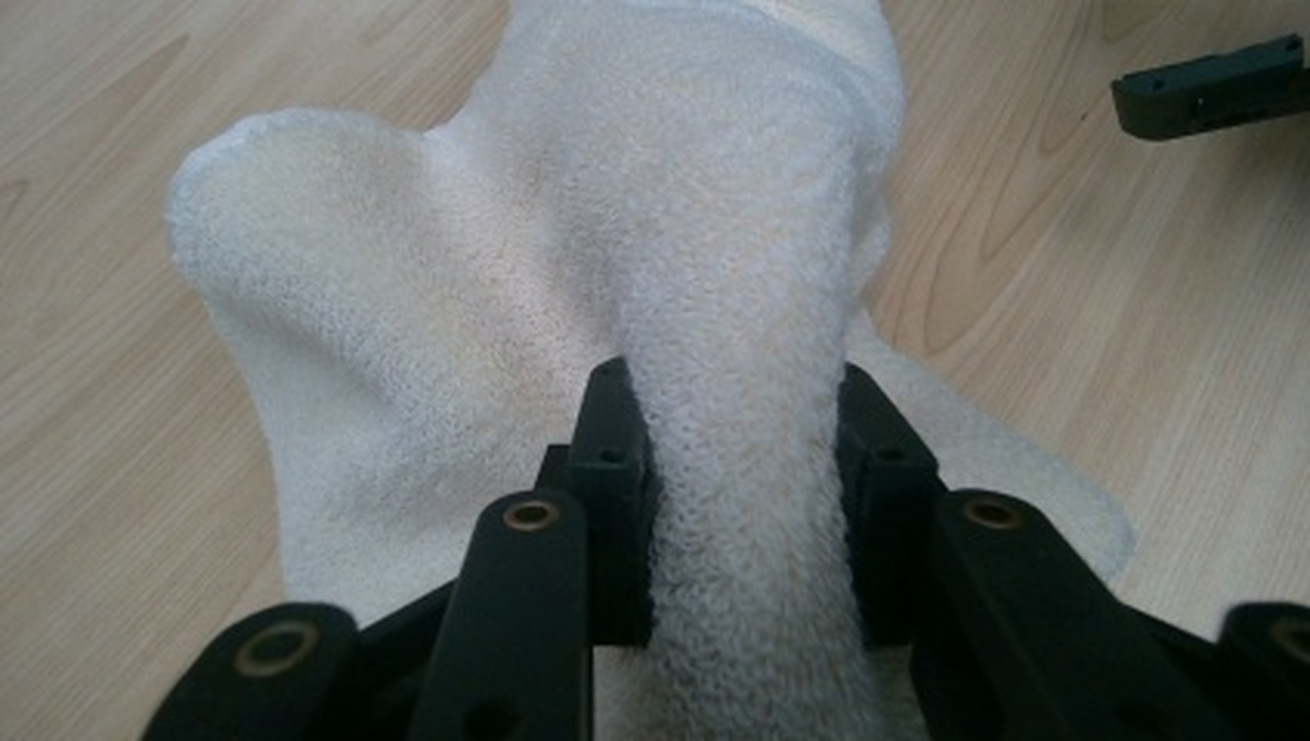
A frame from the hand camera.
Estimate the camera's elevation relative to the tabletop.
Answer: approximately 198 mm
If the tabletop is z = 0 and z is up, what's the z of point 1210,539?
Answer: approximately 0 mm
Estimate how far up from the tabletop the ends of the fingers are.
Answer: approximately 87 mm
